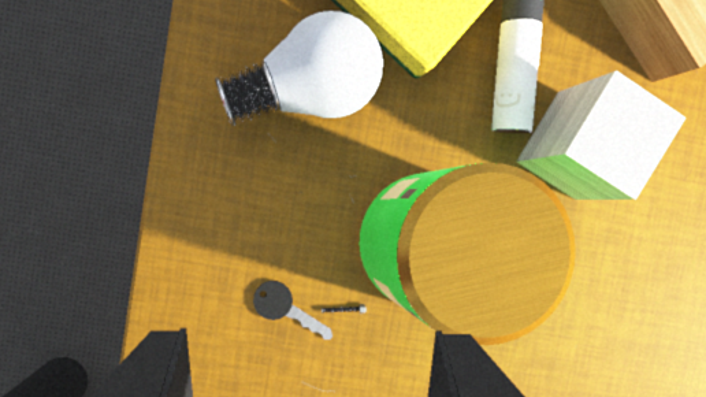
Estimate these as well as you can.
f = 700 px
gripper lateral delta to the battery: Right 105 mm
distance from fingertips to the bolt: 264 mm
hand lateral shift for the block seen at (601, 138): Right 134 mm
fingertip approach distance the can: 148 mm
remaining stroke from fingertips to the bulb: 234 mm
